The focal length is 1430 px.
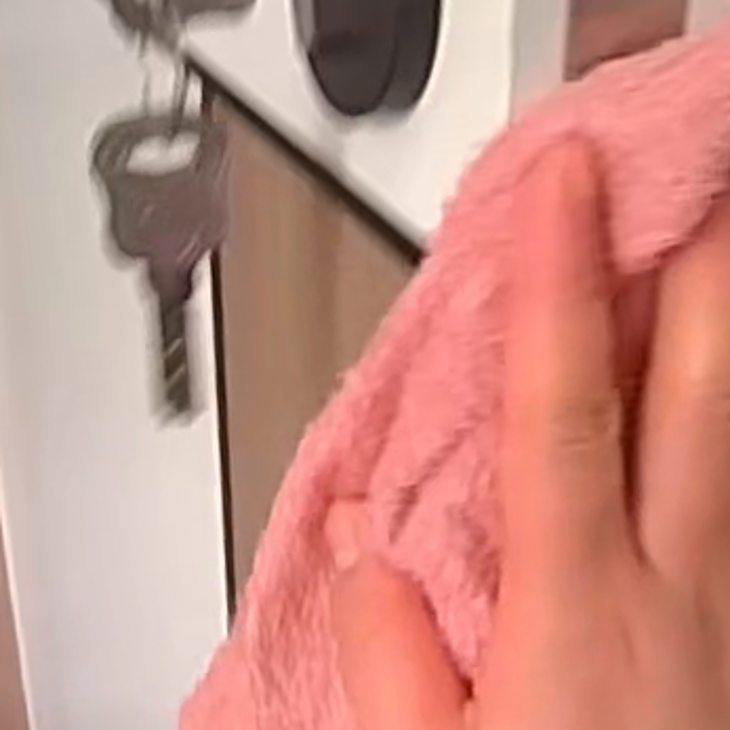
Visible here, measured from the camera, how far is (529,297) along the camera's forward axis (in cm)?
23.5

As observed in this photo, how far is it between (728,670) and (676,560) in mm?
26

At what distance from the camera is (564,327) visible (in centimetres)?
23.4

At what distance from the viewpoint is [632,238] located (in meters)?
0.231

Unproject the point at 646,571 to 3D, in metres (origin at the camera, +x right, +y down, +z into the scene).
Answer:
(0.050, 0.037, 0.256)

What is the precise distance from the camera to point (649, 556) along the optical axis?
0.841 ft

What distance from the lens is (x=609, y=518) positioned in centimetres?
24.8

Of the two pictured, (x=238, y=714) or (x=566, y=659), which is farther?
(x=238, y=714)

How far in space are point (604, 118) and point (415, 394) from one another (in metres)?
0.058

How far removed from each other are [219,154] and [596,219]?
0.252 feet

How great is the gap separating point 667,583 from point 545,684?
2.8 cm

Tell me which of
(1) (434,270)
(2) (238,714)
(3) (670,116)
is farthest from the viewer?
(2) (238,714)

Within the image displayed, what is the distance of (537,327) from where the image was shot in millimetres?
235

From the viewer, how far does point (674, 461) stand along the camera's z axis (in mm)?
253

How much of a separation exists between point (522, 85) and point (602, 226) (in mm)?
26

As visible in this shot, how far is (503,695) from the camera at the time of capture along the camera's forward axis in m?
0.257

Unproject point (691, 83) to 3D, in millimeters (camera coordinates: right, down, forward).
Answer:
(48, -42, 222)

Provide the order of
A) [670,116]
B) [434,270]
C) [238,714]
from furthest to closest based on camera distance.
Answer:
[238,714], [434,270], [670,116]

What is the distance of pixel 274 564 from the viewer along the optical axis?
0.964 feet

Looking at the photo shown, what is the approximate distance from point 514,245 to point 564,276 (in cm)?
1.0

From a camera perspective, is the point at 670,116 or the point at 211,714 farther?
the point at 211,714

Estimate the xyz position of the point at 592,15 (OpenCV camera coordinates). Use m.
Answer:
(0.035, -0.054, 0.234)
